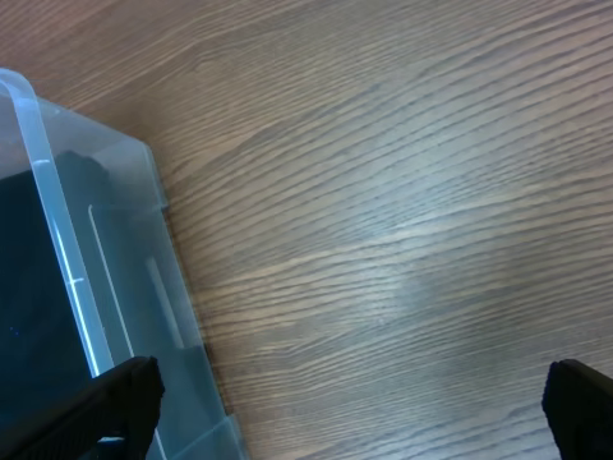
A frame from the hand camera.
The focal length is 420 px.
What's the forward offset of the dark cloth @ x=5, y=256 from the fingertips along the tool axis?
Roughly 25.2 centimeters ahead of the tips.
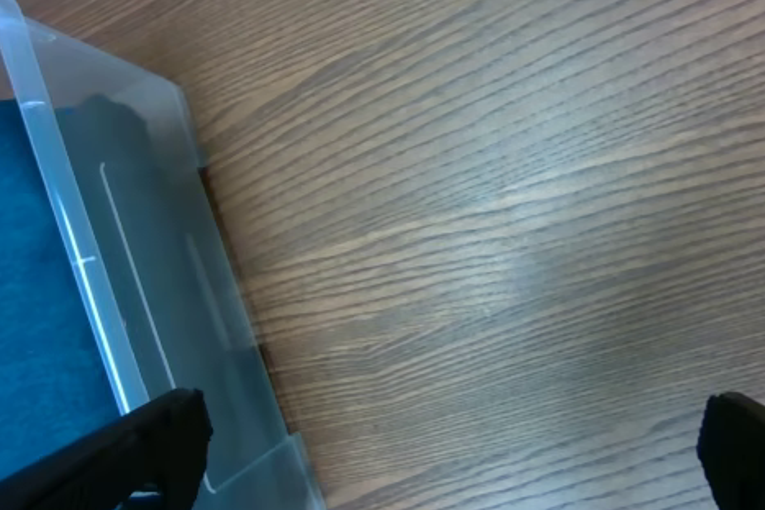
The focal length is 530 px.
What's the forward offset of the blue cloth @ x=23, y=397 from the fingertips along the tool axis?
Roughly 13.4 centimeters ahead of the tips.
